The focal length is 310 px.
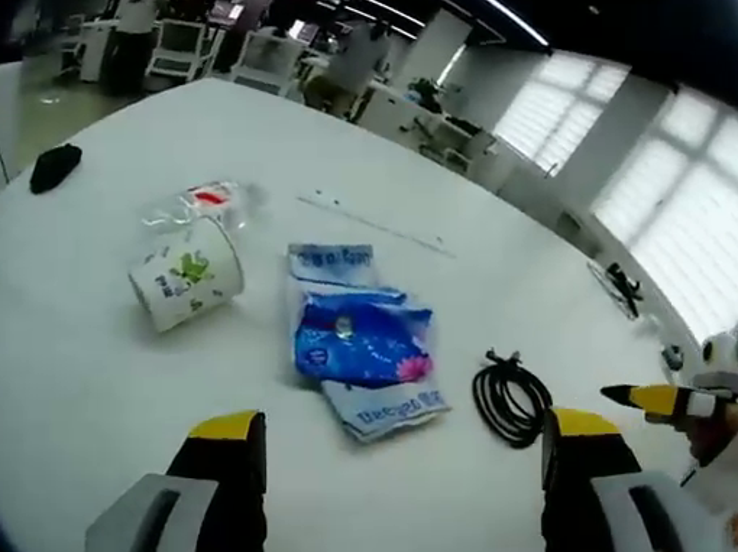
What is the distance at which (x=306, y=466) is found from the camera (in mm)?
186

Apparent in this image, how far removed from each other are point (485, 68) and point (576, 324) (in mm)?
6155

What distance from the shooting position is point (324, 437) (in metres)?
0.210

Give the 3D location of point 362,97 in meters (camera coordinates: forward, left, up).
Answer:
(2.720, 0.110, 1.800)

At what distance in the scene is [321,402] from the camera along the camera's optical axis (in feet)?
0.760

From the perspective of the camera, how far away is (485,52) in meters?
4.800

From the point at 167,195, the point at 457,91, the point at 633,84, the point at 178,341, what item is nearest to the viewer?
the point at 178,341

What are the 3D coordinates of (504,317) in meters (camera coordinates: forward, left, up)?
(0.454, -0.216, -0.067)

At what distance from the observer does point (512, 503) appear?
210mm

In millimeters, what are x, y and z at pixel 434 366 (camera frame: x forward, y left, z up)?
(315, -70, -98)

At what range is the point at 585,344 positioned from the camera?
53.1cm

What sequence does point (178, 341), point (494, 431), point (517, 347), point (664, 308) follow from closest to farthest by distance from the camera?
point (178, 341) < point (494, 431) < point (517, 347) < point (664, 308)

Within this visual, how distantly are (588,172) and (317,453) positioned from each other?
3.327m

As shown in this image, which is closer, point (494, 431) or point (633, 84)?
point (494, 431)

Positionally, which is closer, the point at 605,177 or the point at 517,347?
the point at 517,347

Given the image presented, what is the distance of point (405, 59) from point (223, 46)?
11.150 ft

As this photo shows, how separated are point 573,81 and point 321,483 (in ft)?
14.729

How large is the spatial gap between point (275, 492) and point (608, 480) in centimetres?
19.4

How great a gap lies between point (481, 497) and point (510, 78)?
5619 mm

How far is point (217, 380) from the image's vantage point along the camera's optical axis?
8.01 inches

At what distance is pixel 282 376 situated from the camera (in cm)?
23.4

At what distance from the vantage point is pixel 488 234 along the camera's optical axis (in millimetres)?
708

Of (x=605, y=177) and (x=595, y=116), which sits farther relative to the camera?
(x=595, y=116)
